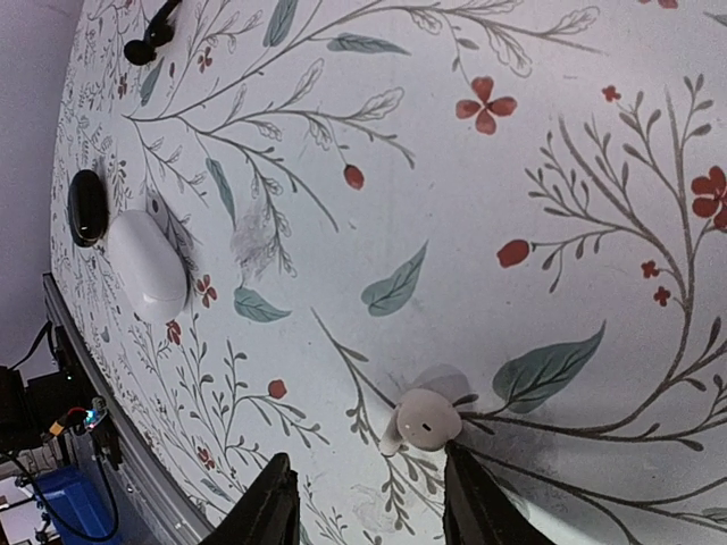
To point the jaws dead-on at the white stemmed earbud located at (425, 420), how much should they move horizontally and vertically in the gripper's own frame? A rough figure will do. Right 15 mm, then up 7 mm.
The white stemmed earbud located at (425, 420) — how far ahead of the fingertips along the approach axis? A rough figure will do. 10 mm.
